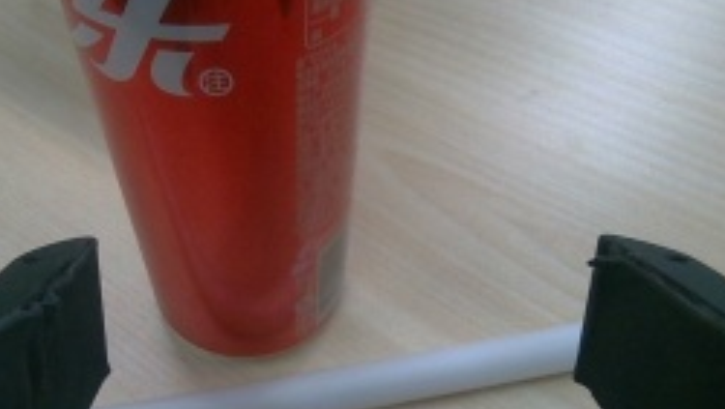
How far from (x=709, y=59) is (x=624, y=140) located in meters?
0.072

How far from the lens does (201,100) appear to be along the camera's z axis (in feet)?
0.340

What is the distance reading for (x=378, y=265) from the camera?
199mm

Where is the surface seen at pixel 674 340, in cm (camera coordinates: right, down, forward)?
(3.8, 1.7, 8.2)

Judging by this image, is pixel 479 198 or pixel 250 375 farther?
pixel 479 198

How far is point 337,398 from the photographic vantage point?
16.5 cm

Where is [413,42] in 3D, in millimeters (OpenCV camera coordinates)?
(21, -70, 278)

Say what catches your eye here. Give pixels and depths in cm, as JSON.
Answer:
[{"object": "can", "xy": [230, 94], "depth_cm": 10.4}, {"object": "straw", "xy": [323, 390], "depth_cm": 16.5}]

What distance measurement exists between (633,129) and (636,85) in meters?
0.028

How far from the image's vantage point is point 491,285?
0.198 m

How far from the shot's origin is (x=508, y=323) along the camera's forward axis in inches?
7.48

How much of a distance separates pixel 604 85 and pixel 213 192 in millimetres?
197

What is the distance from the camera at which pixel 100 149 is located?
0.222 metres

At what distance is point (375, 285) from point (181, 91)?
107 mm

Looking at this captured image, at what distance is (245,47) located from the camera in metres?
0.098

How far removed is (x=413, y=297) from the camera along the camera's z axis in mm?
192

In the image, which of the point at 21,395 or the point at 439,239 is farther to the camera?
the point at 439,239

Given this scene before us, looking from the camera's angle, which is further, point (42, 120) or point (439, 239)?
point (42, 120)
